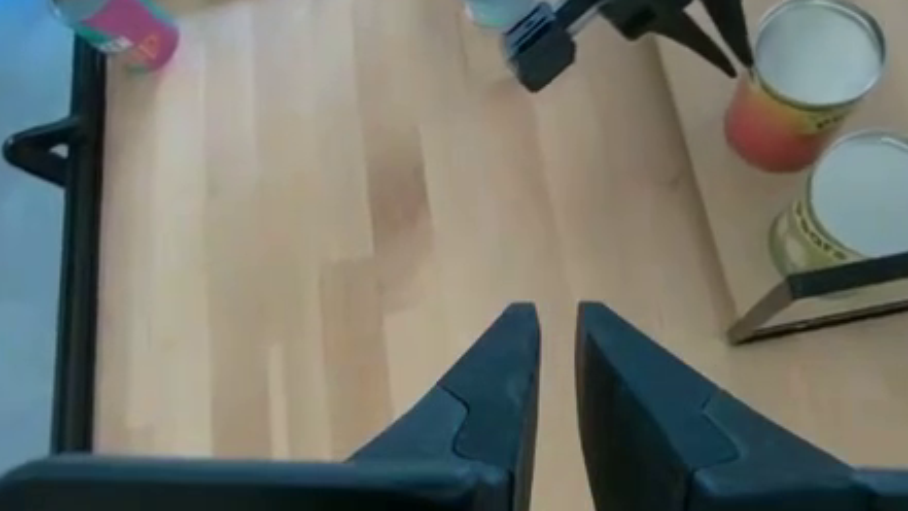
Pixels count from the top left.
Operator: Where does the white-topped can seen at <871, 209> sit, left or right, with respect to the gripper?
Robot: Going by the photo, right.
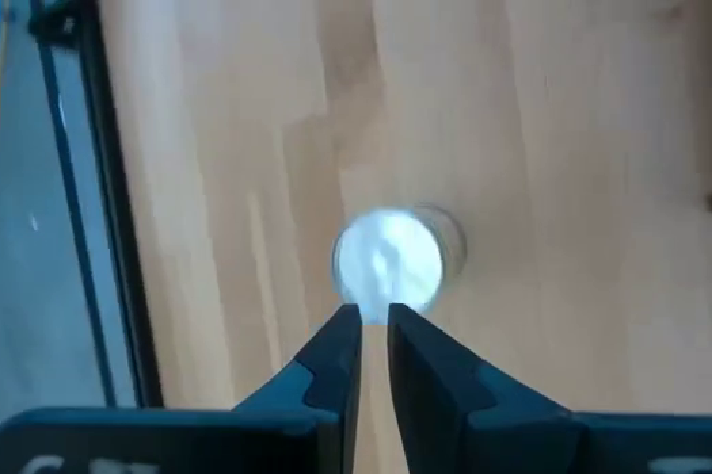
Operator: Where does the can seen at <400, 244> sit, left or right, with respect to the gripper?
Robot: Going by the photo, right.
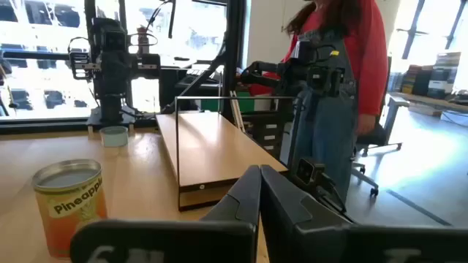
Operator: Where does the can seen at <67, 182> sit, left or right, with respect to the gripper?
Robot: Going by the photo, left.
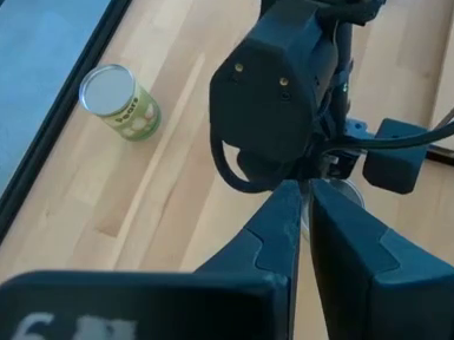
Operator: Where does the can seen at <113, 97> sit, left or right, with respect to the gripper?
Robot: Going by the photo, left.
